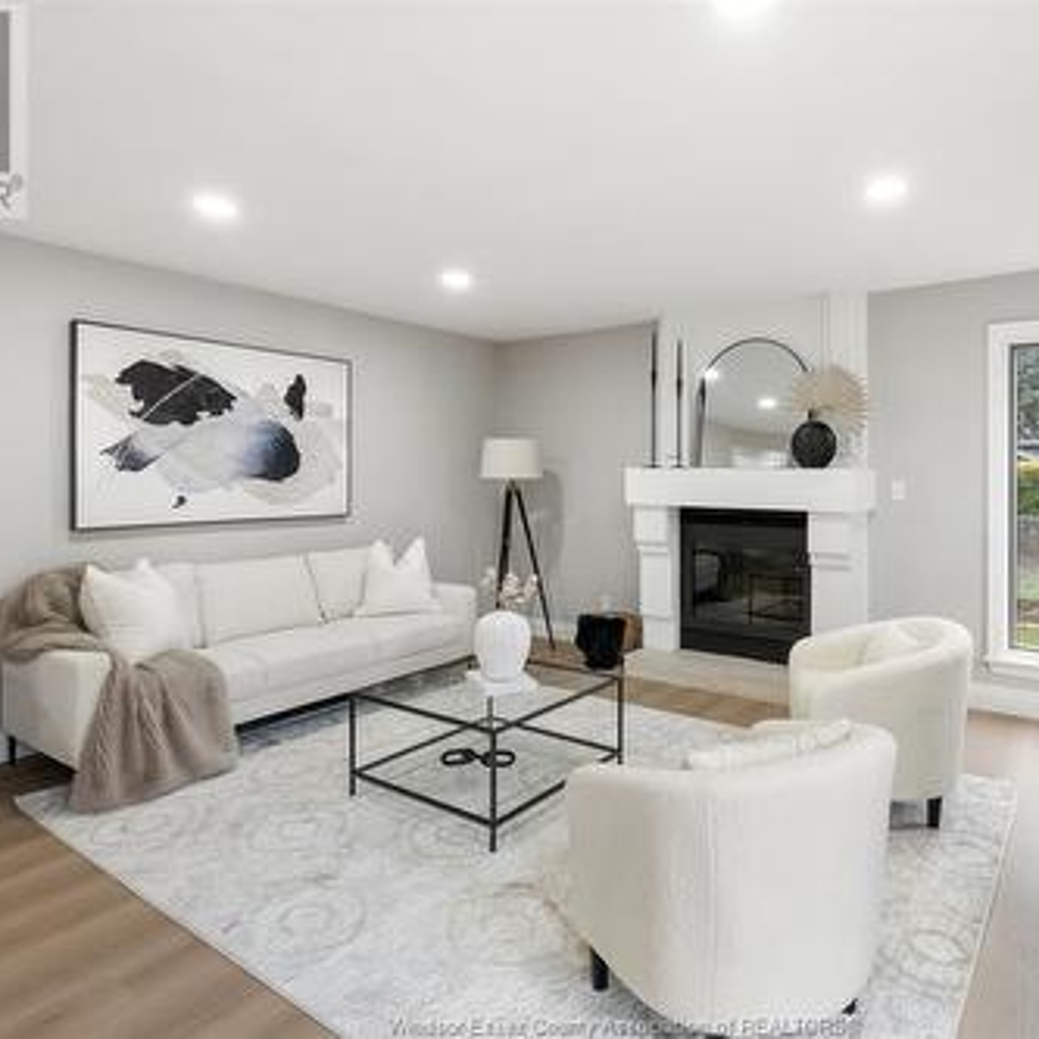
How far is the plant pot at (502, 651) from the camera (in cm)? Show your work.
Edge pixels: (502, 609), (502, 683)
Real size ≈ 30.7 cm
Apparent size = 683 - 609 = 74 px
Focal length ≈ 730 px
Depth = focal length × real size / apparent size = 730 × 30.7 / 74 = 302.9 cm
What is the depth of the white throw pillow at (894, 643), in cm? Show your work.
Edge pixels: (862, 659), (920, 643)
Real size ≈ 25.0 cm
Apparent size = √((920 - 862)² + (659 - 643)²) = 60 px
Depth = focal length × real size / apparent size = 730 × 25.0 / 60 = 304.2 cm
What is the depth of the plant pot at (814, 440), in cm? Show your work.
Edge pixels: (814, 418), (814, 468)
Real size ≈ 31.4 cm
Apparent size = 468 - 418 = 50 px
Depth = focal length × real size / apparent size = 730 × 31.4 / 50 = 458.4 cm
